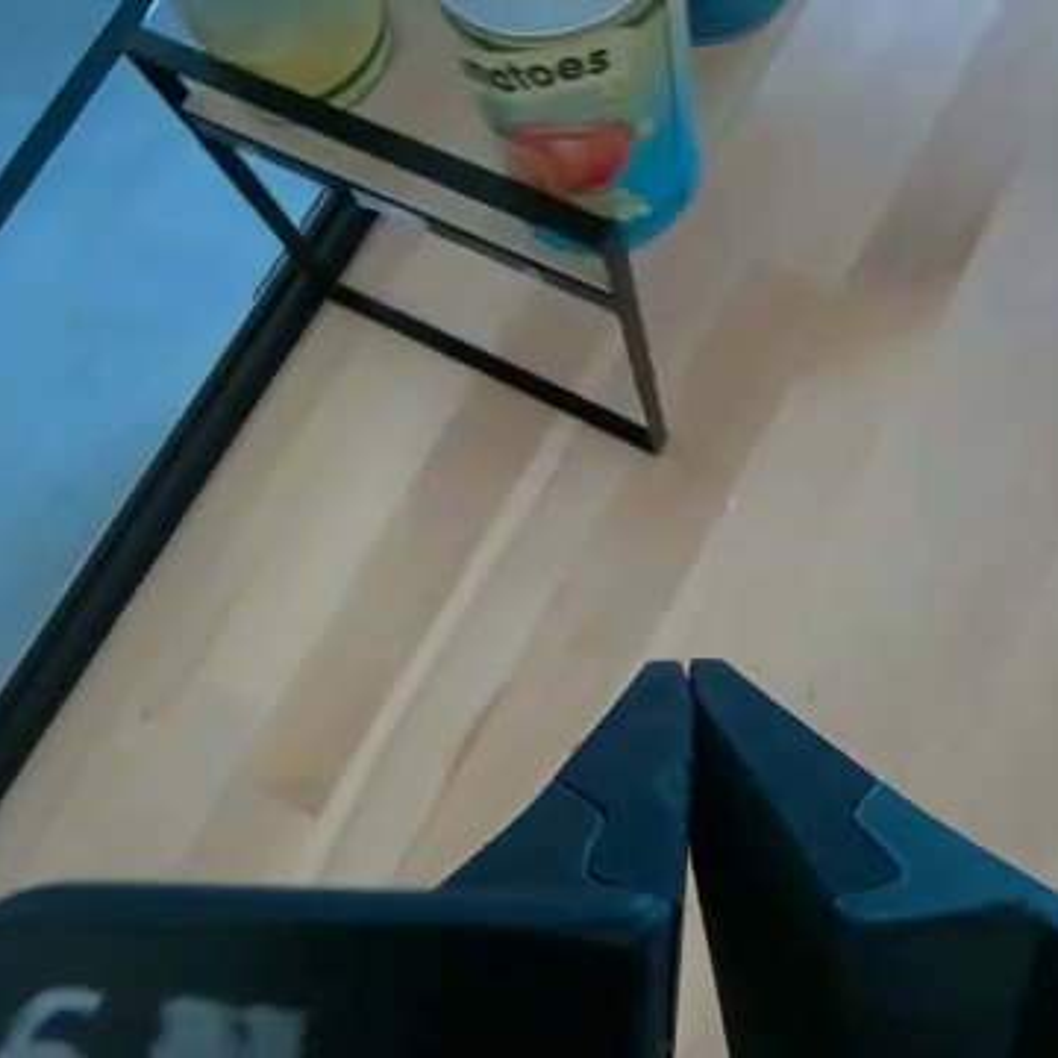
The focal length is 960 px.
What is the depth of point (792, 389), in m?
0.46
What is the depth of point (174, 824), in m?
0.45
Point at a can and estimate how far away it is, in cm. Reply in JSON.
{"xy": [577, 63], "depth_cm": 24.2}
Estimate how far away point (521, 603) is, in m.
0.45
